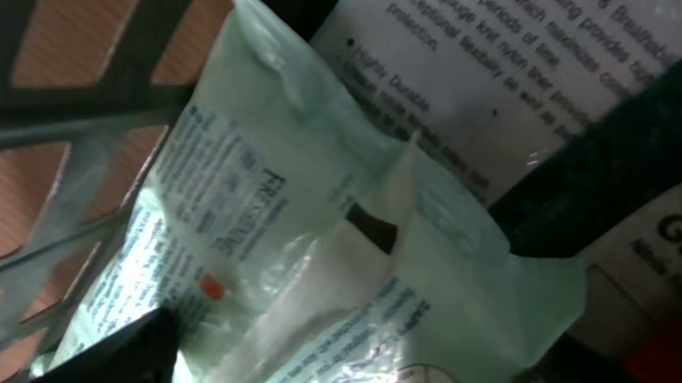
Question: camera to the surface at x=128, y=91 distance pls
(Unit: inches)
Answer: Approximately 2.4 in.

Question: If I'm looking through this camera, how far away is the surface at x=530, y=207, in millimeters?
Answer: Approximately 80 mm.

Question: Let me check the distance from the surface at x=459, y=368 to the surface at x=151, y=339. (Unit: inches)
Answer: Approximately 2.4 in.

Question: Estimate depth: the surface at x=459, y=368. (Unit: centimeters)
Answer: The surface at x=459, y=368 sits about 6.8 cm away.

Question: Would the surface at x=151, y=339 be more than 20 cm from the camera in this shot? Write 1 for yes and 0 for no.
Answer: 0

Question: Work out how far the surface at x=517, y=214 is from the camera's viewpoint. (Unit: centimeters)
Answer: It's 8.1 cm away.

